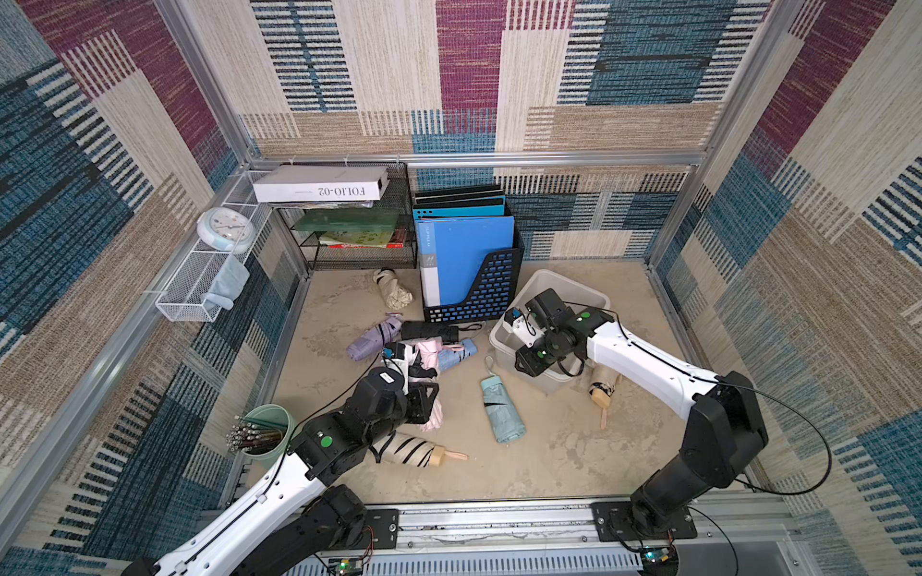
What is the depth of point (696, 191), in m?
1.03
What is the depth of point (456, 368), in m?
0.98
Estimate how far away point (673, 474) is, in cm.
56.6
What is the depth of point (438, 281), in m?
0.98
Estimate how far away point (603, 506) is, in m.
0.77
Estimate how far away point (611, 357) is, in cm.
57.0
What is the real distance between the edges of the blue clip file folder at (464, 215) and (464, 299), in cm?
22.8
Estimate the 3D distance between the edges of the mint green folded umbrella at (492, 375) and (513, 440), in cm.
16.7
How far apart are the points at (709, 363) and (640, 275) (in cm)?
34.3
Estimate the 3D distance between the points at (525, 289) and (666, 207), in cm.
54.0
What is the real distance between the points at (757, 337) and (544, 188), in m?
0.64
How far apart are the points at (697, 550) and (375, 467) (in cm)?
68.9
